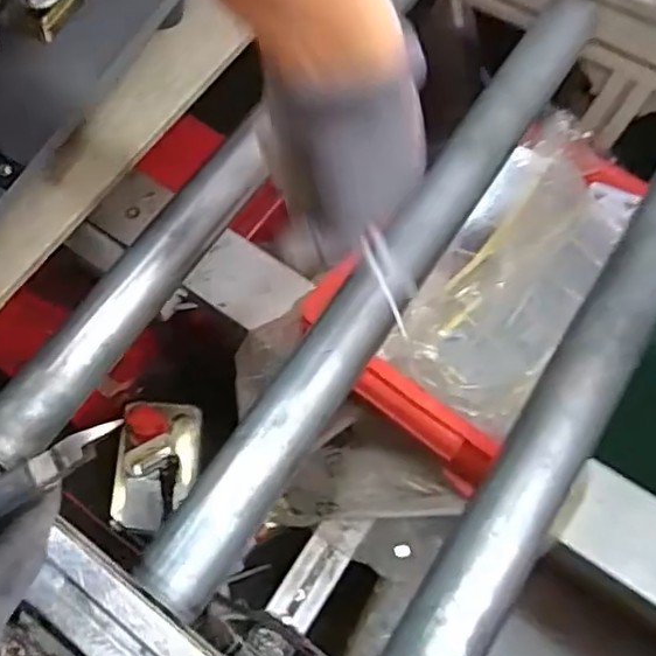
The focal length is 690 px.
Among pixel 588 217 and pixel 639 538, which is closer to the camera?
pixel 639 538

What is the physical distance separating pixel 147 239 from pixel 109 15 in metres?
0.196

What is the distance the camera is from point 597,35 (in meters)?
0.641

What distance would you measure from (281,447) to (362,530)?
0.271 m

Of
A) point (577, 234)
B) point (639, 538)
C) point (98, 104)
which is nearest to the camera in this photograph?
point (98, 104)

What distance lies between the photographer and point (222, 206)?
524mm

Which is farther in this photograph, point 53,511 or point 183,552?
point 183,552

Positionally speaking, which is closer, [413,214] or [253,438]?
[253,438]

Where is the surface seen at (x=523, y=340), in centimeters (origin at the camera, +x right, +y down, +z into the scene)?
(17.9, 0.8, 68.7)

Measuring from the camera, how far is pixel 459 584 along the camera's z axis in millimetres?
436

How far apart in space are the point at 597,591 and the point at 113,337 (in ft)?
2.665

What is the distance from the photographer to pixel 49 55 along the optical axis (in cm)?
50.1

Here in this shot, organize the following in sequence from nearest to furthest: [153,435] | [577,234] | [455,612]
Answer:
[455,612]
[577,234]
[153,435]

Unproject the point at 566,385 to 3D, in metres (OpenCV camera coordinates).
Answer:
(0.152, 0.035, 0.484)

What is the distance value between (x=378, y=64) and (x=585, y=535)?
1.764 feet

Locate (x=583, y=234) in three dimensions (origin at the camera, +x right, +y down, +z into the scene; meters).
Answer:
(0.258, -0.100, 0.752)

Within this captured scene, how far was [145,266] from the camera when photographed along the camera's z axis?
494 millimetres

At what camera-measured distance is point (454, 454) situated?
0.613 m

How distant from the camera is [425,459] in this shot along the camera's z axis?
27.49 inches

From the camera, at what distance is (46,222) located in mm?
481

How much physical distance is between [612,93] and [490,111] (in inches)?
8.32

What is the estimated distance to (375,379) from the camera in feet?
1.967

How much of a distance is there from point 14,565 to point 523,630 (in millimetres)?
870
